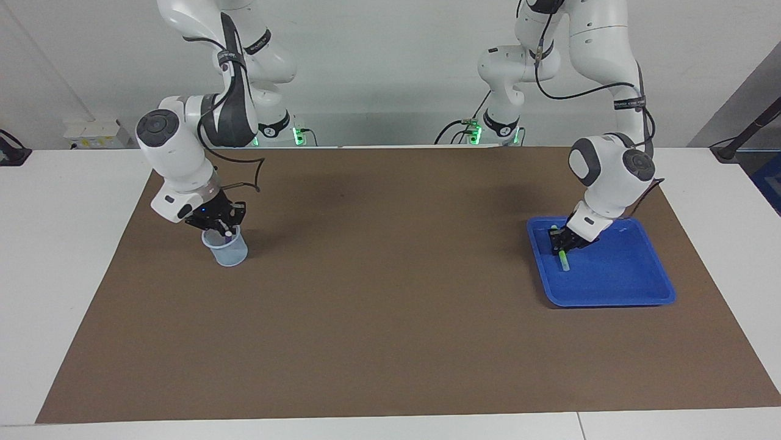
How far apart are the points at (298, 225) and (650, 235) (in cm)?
99.4
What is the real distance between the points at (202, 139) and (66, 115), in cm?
168.9
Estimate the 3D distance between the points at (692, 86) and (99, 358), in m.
2.568
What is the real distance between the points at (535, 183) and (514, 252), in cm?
27.4
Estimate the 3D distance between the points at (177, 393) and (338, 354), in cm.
34.7
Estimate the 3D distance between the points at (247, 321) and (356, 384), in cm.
30.2
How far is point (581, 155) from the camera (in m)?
0.810
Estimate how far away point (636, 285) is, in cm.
96.9
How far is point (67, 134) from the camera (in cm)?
185.1
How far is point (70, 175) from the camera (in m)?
1.146
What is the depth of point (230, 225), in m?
0.877
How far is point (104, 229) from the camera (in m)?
1.040
